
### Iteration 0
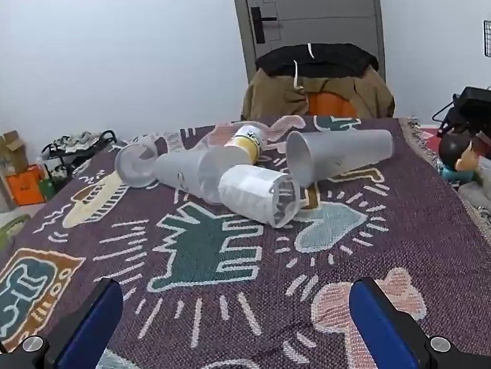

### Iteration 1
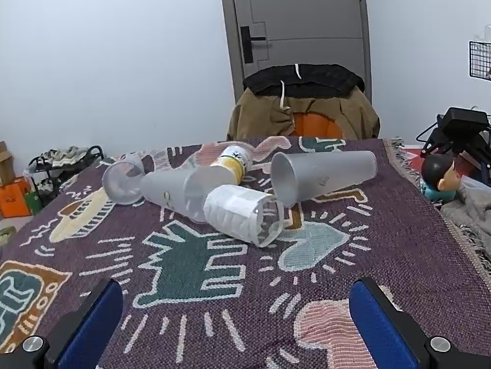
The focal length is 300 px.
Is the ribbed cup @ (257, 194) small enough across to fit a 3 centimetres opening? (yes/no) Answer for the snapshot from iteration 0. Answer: no

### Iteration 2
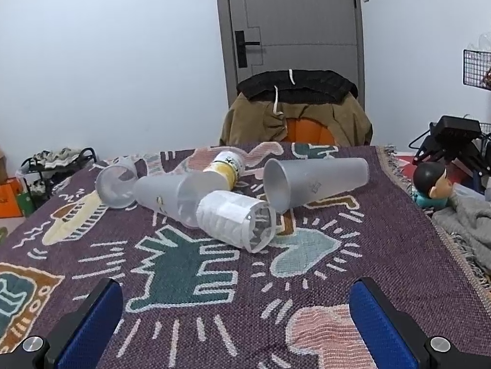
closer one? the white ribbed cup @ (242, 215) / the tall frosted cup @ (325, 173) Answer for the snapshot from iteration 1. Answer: The white ribbed cup is nearer.
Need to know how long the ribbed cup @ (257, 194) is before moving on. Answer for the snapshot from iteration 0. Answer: Somewhere around 11.4 centimetres.

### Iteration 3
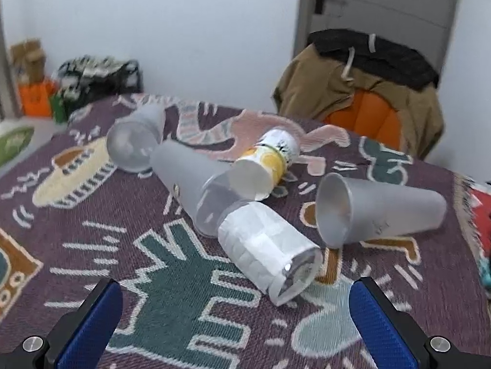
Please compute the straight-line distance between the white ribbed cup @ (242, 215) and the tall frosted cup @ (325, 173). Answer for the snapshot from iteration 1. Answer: Estimated: 16.5 centimetres.
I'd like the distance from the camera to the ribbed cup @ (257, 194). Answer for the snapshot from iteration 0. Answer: Its depth is about 36.5 centimetres.
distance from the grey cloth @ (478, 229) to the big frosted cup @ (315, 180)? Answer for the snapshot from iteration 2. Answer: Straight line: 26.7 centimetres.
